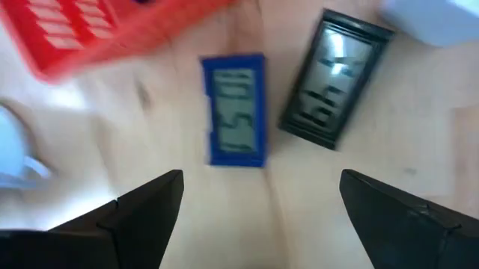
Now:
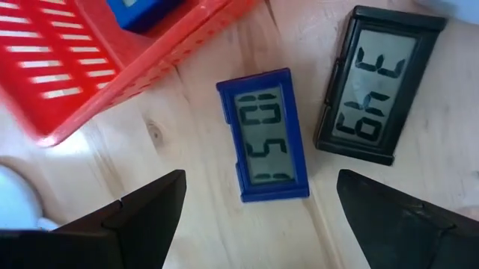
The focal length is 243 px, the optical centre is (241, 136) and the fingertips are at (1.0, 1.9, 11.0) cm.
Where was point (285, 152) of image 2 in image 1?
[251, 126]
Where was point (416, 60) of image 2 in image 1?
[367, 63]
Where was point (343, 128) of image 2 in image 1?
[302, 113]
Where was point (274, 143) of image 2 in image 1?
[243, 117]
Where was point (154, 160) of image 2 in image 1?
[140, 120]
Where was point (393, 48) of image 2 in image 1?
[351, 51]
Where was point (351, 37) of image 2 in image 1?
[319, 35]
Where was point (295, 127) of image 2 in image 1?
[261, 106]
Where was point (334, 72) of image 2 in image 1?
[303, 63]
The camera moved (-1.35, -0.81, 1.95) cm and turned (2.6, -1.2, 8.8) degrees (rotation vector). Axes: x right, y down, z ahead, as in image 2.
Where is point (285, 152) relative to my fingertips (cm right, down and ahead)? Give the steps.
Same point in image 1: (251, 126)
Lens distortion: small
Corrected for the turn = (251, 126) rotated by (-2.6, 1.2, -8.8) degrees = (255, 135)
Disparity in x = 255 - 285 = -30 px
Pixels from centre = 255 - 241 = 14 px
Depth = (focal length * move right - pixels from centre * move ahead) / disparity = (243 * (-1.35) - 14 * 1.95) / (-30) = (-328.05 - 27.3) / (-30) = -355.35 / (-30) = 11.8 cm
Right of the camera = (x - centre x) * depth / focal length = (285 - 241) * 11.8 / 243 = 2.1 cm
Down from the camera = (y - centre y) * depth / focal length = (152 - 136) * 11.8 / 243 = 0.8 cm
Offset = (right, down, depth) - fingertips = (2.1, 0.8, 11.8) - (1.0, 1.9, 11.0) = (1.1, -1.1, 0.8) cm
Would closing now pinch that exact spot? maybe
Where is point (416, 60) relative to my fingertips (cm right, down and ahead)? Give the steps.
Same point in image 1: (367, 63)
Lens distortion: small
Corrected for the turn = (367, 63) rotated by (-2.6, 1.2, -8.8) degrees = (360, 56)
Disparity in x = 360 - 416 = -56 px
Pixels from centre = 360 - 241 = 119 px
Depth = (focal length * move right - pixels from centre * move ahead) / disparity = (243 * (-1.35) - 119 * 1.95) / (-56) = (-328.05 - 232.05) / (-56) = -560.1 / (-56) = 10.0 cm
Right of the camera = (x - centre x) * depth / focal length = (416 - 241) * 10.0 / 243 = 7.2 cm
Down from the camera = (y - centre y) * depth / focal length = (60 - 136) * 10.0 / 243 = -3.1 cm
Offset = (right, down, depth) - fingertips = (7.2, -3.1, 10.0) - (1.0, 1.9, 11.0) = (6.2, -5.0, -1.0) cm
Would closing now pinch that exact spot? no
